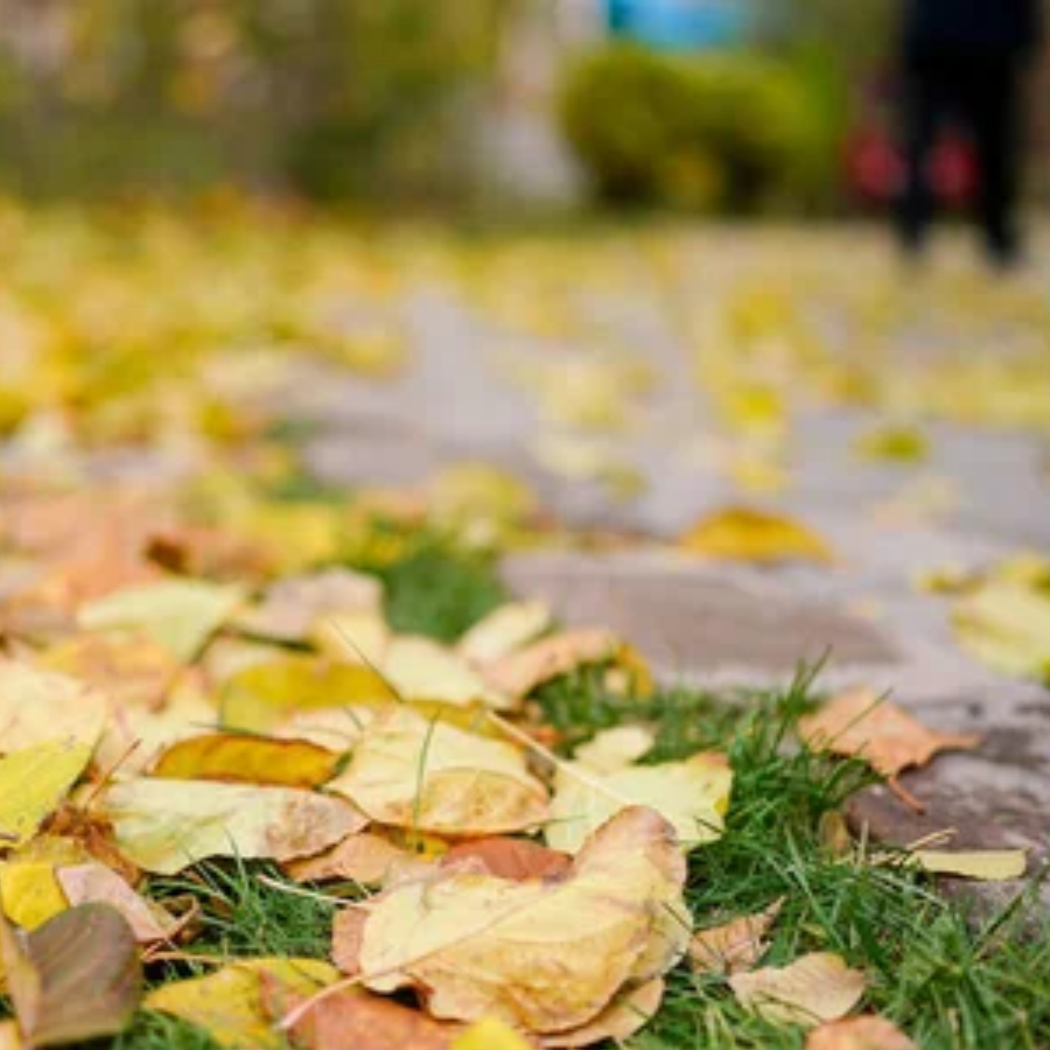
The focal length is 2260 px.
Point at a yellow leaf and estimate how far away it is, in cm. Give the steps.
Position in the image: (537, 932)
Endpoints: (362, 971), (680, 897)
Size in pixels = √((680 − 362)² + (971 − 897)²) = 326 px
Actual size ≈ 7.9 cm
Distance from the camera = focal length × actual size / size in pixels = 2260 × 7.9 / 326 = 54.8 cm
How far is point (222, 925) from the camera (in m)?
0.588
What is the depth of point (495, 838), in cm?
61.8
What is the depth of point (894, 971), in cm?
55.8
